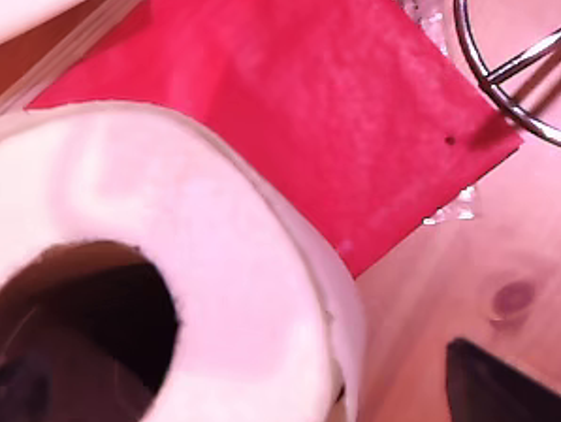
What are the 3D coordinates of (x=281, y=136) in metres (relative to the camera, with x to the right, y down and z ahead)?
(0.000, -0.032, 0.366)

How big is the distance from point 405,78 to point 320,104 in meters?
0.037

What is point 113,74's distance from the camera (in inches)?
14.94

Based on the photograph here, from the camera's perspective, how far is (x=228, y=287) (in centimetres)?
15.2

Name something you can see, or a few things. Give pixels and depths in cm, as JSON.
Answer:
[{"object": "roll", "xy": [74, 347], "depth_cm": 19.6}]

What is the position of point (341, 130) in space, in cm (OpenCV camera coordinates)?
(2.6, -3.4, 36.3)

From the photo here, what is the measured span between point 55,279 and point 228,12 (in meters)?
0.227

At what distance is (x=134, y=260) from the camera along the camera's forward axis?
17.1 cm

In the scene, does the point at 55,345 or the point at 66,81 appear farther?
the point at 66,81

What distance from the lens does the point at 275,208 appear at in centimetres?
15.6

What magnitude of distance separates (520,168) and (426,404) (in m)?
0.103

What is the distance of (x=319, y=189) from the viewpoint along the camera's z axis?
0.362 meters

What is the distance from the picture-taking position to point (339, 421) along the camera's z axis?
0.505ft

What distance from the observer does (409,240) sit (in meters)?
0.359

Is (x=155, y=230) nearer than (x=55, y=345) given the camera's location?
Yes

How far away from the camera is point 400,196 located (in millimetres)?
357

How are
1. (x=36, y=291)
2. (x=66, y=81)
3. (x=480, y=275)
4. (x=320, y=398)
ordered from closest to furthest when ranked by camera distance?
1. (x=320, y=398)
2. (x=36, y=291)
3. (x=480, y=275)
4. (x=66, y=81)

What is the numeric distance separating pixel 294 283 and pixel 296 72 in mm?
228
